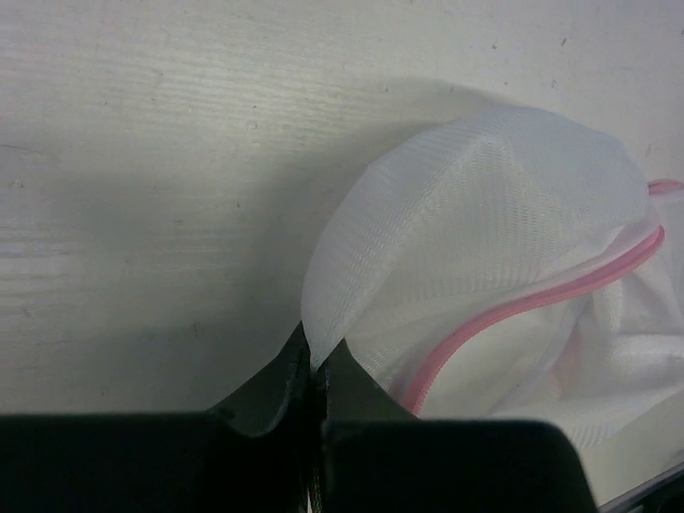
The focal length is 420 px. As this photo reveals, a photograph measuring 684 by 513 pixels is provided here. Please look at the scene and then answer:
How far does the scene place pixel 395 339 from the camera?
0.575 feet

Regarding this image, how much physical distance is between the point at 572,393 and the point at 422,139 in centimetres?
21.5

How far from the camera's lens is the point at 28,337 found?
4.57 inches

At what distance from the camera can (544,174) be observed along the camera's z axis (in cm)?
19.0

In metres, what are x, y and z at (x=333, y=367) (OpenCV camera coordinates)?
(-0.004, 0.026, 0.100)

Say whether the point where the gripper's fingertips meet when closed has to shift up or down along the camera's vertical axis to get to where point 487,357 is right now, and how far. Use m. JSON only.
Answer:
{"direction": "down", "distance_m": 0.027}

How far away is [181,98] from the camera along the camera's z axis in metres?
0.12

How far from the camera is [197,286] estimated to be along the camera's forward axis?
135 mm

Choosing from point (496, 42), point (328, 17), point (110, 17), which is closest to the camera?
point (110, 17)

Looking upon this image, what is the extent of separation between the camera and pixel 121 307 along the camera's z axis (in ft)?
0.41

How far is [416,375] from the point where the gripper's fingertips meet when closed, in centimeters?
5.9

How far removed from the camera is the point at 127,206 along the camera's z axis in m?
0.12

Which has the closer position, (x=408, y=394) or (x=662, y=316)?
(x=408, y=394)

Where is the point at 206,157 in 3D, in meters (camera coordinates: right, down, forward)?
(-0.044, -0.031, 0.128)

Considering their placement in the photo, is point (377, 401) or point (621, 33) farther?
point (621, 33)

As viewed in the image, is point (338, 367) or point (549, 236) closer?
point (338, 367)

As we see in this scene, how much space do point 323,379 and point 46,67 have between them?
0.10 meters

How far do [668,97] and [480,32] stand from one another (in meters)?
0.15

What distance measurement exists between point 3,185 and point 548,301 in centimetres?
22.9

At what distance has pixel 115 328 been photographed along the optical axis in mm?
126

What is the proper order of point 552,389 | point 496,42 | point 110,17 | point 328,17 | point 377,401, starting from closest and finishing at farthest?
point 377,401, point 110,17, point 328,17, point 496,42, point 552,389

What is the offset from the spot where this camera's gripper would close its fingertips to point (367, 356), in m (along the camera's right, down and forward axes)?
(0.016, 0.015, 0.021)

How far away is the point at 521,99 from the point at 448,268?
0.08 m

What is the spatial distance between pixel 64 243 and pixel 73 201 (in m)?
0.01

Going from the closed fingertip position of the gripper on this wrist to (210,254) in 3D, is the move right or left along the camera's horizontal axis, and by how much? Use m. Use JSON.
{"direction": "left", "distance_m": 0.037}

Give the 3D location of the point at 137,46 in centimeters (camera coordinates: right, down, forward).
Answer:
(-5.8, -5.8, 11.3)

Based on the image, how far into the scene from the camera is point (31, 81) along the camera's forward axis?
10.4 centimetres
